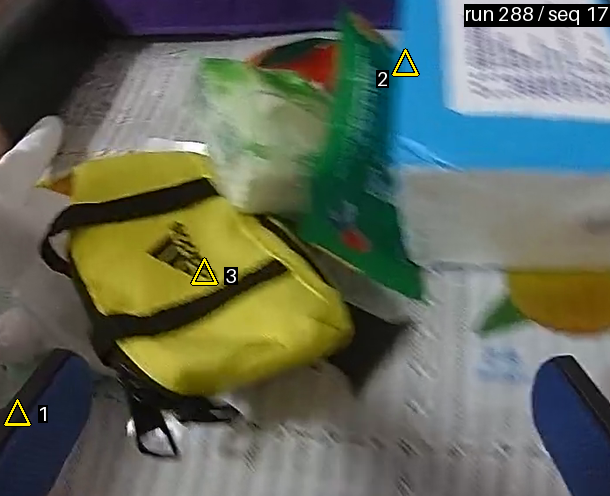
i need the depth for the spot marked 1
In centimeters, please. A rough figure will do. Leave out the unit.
8
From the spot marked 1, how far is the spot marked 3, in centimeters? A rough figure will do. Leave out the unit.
9
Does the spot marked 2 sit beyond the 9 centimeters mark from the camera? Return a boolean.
true
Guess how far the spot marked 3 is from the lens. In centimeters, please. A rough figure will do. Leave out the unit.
17
